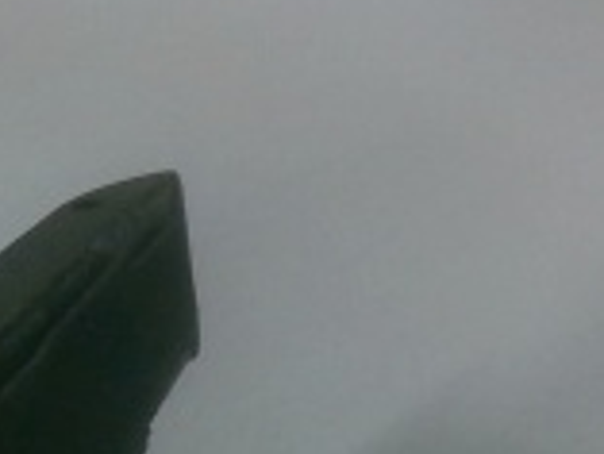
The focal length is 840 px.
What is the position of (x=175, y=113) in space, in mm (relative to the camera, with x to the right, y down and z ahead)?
(-28, -26, 198)

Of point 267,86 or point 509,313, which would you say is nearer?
point 509,313

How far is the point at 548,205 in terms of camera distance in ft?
0.566

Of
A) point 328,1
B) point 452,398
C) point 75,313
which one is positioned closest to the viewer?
point 75,313

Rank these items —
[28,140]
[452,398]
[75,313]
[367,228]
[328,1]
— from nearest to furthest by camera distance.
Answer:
[75,313] → [452,398] → [367,228] → [28,140] → [328,1]

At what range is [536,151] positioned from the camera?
0.182m

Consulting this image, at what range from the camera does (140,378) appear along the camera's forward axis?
88 mm

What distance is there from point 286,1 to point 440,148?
2.54 inches

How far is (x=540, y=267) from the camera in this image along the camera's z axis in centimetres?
16.3

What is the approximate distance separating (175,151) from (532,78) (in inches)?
3.34

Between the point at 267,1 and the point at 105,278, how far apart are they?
152mm

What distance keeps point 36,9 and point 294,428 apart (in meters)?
0.133

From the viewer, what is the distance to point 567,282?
16.1 centimetres

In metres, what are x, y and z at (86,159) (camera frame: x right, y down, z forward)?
(-0.044, -0.015, 0.191)

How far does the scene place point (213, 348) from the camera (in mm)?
160

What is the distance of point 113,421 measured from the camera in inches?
3.32

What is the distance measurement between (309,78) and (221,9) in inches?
1.39

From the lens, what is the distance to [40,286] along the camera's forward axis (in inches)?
3.06

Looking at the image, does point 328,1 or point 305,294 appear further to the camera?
point 328,1

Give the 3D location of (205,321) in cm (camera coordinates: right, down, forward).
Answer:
(-1.7, 1.7, 16.3)

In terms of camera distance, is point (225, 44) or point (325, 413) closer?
point (325, 413)

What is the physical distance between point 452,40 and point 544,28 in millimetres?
25

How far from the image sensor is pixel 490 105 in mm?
192
